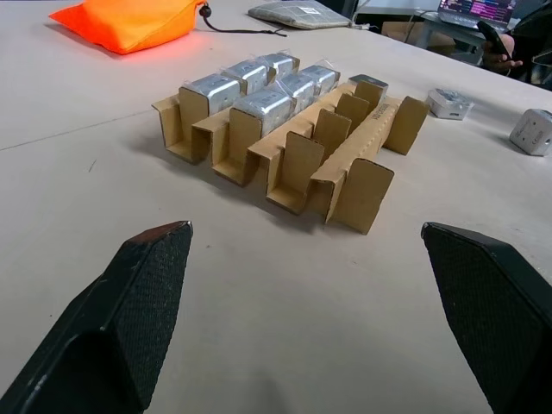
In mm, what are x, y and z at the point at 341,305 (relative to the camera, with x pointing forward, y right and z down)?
(171, 33, 49)

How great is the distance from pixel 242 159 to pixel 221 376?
0.156m

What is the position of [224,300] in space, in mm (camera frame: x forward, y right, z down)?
(161, -24, 44)

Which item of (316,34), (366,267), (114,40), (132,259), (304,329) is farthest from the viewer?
(316,34)

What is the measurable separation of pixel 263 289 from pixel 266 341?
29 millimetres

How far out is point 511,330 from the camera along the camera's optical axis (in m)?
0.065

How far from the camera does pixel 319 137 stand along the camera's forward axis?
0.258 m

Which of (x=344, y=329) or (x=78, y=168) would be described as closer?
(x=344, y=329)

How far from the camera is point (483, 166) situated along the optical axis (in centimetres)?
33.1

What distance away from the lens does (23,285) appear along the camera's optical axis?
0.151 m

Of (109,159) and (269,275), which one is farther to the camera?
(109,159)

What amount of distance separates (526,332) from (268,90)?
0.766 feet

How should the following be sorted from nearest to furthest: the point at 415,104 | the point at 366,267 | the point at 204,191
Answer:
1. the point at 366,267
2. the point at 204,191
3. the point at 415,104

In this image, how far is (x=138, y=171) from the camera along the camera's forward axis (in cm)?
23.4

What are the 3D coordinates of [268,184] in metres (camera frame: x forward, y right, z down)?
(0.226, -0.005, -0.016)

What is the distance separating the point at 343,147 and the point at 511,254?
0.163 metres

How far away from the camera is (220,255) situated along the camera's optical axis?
185mm

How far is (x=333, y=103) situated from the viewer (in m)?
0.298

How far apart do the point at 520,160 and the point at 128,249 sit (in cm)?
40.8

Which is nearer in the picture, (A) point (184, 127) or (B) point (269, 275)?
(B) point (269, 275)

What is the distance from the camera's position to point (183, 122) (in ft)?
0.860

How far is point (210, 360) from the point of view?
0.138 metres

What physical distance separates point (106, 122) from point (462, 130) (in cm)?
37.7
